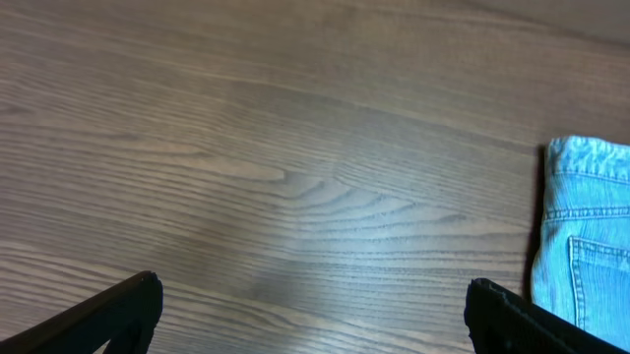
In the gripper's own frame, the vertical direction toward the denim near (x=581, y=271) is down.
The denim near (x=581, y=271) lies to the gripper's right.
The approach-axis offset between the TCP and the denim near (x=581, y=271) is 16.3 centimeters.
